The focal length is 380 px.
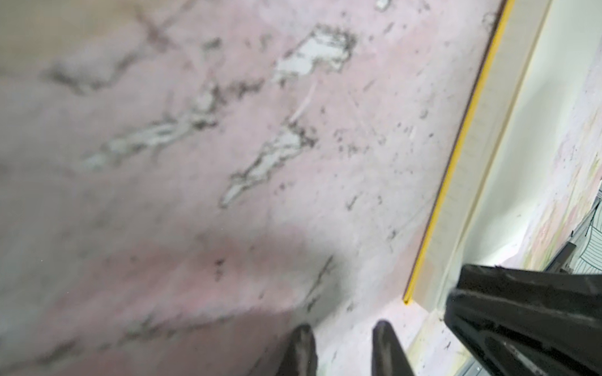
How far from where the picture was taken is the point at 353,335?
4.83 inches

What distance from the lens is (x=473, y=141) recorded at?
0.115 metres

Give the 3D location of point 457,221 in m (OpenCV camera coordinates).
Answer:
(0.052, 0.010, 0.124)

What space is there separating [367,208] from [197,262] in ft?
0.150

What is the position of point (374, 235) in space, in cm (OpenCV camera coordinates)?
(2.1, 1.2, 10.6)

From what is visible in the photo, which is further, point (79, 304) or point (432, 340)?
point (432, 340)

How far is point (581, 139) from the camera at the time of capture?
0.281 metres

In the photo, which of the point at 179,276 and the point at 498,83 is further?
the point at 498,83

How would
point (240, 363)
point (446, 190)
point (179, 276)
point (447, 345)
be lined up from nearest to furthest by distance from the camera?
point (179, 276) → point (240, 363) → point (446, 190) → point (447, 345)

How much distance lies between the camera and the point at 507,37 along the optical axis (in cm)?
10.3

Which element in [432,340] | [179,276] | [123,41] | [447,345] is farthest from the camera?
[447,345]

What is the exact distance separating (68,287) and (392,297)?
0.101 meters

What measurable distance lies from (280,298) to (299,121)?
3.9 centimetres

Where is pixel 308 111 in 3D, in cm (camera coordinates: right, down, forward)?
(0.2, -1.3, 7.0)

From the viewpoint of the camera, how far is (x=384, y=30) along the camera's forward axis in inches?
2.90

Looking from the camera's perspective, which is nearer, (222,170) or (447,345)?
(222,170)

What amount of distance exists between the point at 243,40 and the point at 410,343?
14.8 centimetres

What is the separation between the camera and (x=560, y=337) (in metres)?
0.106

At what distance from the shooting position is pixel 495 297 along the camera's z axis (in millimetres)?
132

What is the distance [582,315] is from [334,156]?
101mm

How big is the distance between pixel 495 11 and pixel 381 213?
2.57 inches

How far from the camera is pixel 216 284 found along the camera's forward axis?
0.240ft

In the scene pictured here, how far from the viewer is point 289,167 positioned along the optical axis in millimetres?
73
